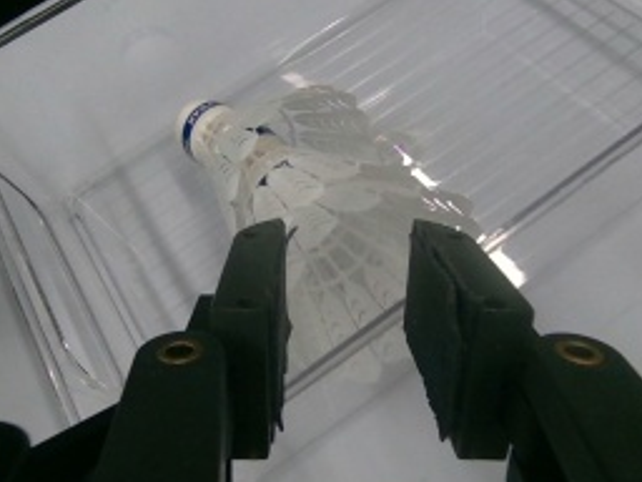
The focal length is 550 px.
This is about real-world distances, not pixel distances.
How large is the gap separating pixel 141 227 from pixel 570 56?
195 millimetres

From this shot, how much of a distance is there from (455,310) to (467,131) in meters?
0.16

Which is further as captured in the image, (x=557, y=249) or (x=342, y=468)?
(x=557, y=249)

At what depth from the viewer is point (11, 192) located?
251 mm

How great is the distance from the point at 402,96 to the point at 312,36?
0.196 feet

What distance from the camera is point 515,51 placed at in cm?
24.1

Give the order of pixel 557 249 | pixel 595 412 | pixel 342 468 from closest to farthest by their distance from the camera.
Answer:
1. pixel 595 412
2. pixel 342 468
3. pixel 557 249

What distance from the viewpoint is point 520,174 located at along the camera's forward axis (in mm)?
212

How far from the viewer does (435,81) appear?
23.9cm

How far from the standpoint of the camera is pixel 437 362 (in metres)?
0.09

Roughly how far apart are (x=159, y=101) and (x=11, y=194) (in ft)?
0.27

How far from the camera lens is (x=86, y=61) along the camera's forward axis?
0.932 feet

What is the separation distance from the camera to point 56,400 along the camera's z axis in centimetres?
20.0

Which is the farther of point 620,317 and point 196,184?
point 196,184

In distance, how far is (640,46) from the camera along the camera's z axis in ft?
0.76

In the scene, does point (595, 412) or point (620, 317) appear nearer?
point (595, 412)

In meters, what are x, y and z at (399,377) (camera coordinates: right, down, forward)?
(0.027, 0.046, 0.184)

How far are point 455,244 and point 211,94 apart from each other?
0.630 feet

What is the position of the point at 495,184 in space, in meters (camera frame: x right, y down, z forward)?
(0.067, -0.021, 0.211)

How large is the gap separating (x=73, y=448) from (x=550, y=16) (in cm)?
25.8

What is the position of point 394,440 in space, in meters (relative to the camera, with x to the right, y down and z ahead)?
(0.024, 0.065, 0.175)

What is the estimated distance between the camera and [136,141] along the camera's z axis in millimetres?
253

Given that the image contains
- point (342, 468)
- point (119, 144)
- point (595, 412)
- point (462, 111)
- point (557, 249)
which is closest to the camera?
point (595, 412)
